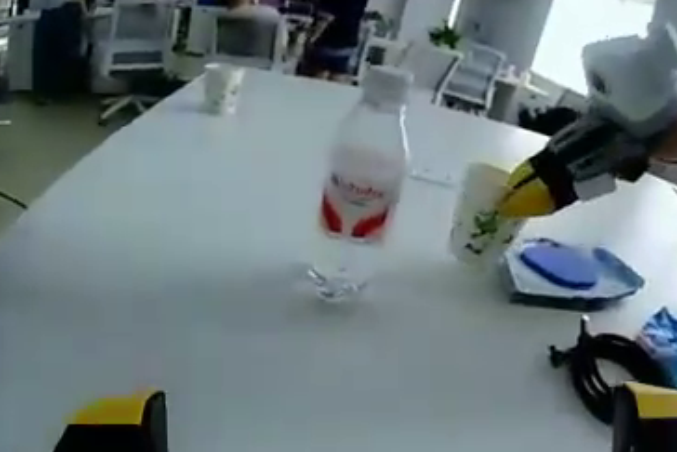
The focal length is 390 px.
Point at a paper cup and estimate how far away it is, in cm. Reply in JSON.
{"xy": [478, 239], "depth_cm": 33.7}
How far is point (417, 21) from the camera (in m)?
5.111
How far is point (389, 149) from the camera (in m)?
0.246
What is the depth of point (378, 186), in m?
0.251
